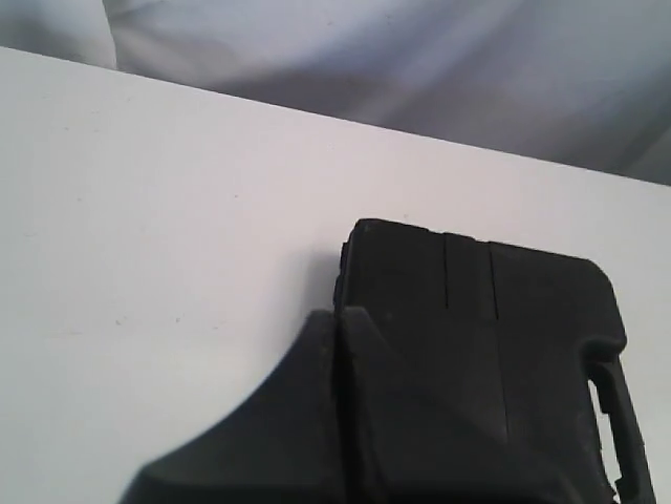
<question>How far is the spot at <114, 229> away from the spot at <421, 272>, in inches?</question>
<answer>~10 in.</answer>
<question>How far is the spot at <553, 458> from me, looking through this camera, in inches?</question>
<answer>~12 in.</answer>
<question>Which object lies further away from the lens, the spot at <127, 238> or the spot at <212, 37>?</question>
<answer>The spot at <212, 37>.</answer>
